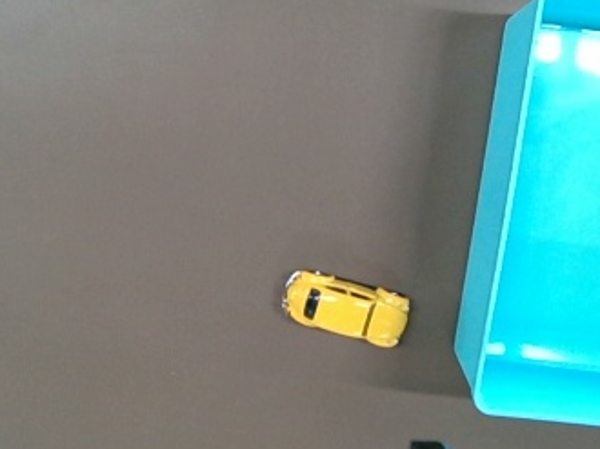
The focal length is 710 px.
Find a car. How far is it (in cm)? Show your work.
Location: (346, 308)
Opposite edges: (283, 291), (408, 325)
Size in pixels = √((408 - 283)² + (325 - 291)²) = 130 px
Actual size ≈ 11.0 cm
Depth = focal length × actual size / size in pixels = 710 × 11.0 / 130 = 60.1 cm
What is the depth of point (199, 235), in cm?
62.2
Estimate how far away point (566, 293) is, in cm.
61.6
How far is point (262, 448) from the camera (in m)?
0.65
